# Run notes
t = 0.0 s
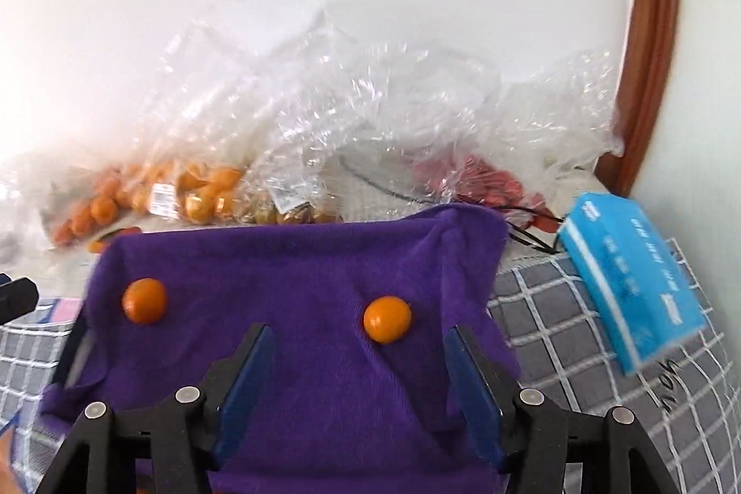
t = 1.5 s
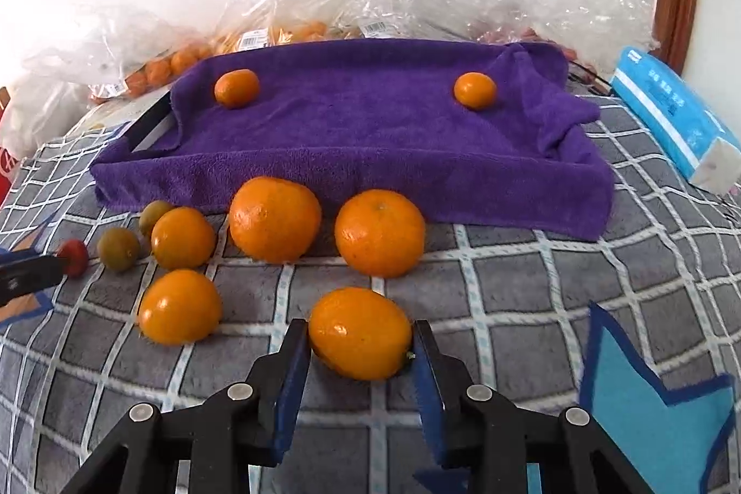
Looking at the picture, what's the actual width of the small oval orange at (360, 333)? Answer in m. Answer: 0.036 meters
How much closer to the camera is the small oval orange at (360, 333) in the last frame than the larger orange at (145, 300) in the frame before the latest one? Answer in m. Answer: 0.131 meters
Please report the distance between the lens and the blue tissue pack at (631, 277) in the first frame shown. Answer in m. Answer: 0.191 meters
